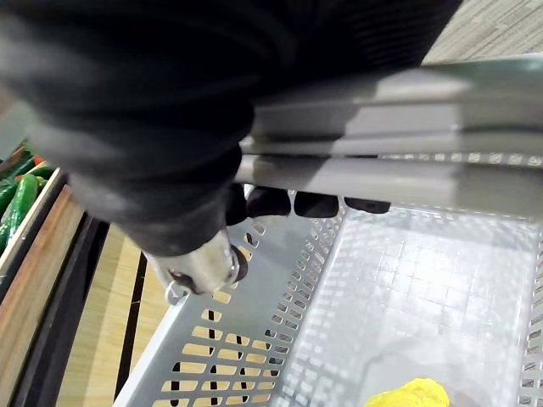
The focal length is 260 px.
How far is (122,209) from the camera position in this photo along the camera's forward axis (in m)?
0.058

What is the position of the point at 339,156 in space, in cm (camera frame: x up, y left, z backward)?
(1.8, -2.3, -7.9)

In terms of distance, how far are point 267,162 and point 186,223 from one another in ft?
0.125

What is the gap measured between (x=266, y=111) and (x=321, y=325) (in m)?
0.282

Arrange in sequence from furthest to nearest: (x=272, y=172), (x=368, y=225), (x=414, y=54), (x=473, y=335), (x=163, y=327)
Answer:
(x=368, y=225) > (x=473, y=335) > (x=163, y=327) > (x=272, y=172) > (x=414, y=54)

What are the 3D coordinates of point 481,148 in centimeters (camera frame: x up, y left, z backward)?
(1.6, -5.2, -6.1)

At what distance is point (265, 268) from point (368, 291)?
13.5cm

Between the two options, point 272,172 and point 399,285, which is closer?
point 272,172

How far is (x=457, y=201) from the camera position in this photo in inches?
2.56

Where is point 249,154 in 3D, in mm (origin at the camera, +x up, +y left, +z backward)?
(22, 5, -93)

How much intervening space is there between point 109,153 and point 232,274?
64mm

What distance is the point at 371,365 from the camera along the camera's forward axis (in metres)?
0.260

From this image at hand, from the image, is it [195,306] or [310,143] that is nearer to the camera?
[310,143]

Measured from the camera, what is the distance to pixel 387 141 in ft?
0.226

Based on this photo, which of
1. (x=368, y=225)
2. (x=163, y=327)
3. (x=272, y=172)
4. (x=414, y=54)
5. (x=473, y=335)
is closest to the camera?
(x=414, y=54)

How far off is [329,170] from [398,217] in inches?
11.29

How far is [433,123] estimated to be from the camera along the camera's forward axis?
0.061m

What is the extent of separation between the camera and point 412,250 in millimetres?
299

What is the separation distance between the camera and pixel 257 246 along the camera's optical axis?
0.233 m

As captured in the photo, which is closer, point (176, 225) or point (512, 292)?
point (176, 225)

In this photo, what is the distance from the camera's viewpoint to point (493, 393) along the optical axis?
21.6 cm

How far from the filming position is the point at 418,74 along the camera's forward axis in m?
0.057

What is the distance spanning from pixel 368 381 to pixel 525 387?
12.7 cm
